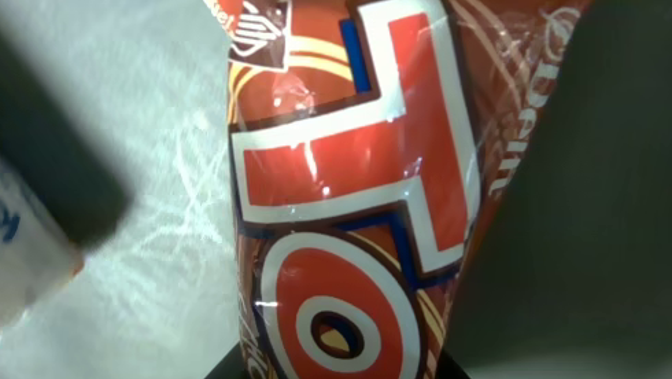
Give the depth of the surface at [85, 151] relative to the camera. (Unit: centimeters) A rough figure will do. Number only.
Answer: 8
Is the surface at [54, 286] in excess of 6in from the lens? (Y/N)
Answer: N.
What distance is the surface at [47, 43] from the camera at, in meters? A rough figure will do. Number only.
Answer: 0.07
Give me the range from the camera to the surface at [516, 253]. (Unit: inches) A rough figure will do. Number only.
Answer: 3
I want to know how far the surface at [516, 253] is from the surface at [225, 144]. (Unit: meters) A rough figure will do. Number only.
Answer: 0.06
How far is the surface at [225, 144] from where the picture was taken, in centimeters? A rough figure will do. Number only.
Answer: 8
